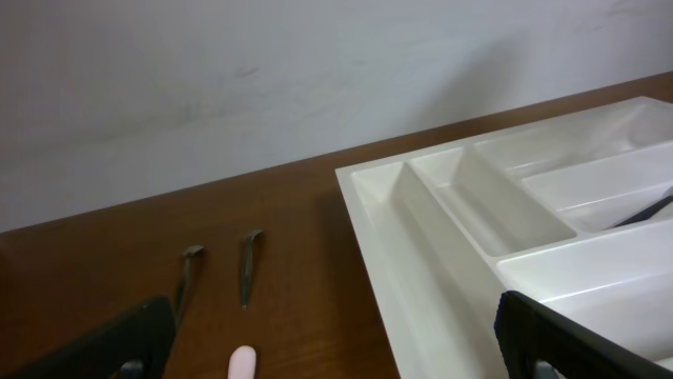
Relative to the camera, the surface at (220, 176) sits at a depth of 617mm.
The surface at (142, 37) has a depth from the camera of 502mm.
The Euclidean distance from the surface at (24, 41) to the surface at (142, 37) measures 154mm.
